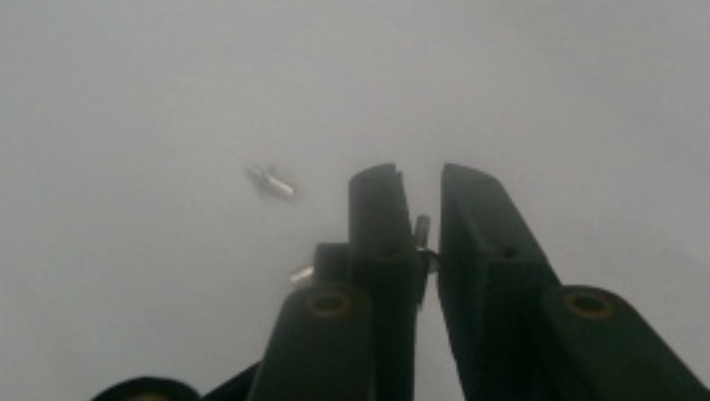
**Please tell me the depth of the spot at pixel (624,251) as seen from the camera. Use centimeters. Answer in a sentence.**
It's about 16.0 cm away.

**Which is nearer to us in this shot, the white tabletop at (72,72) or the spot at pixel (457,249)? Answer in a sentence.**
The spot at pixel (457,249) is the nearer one.

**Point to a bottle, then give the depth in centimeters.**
This image doesn't seem to have a bottle in it.

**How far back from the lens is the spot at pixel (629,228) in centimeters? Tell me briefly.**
Looks like 16.2 cm.

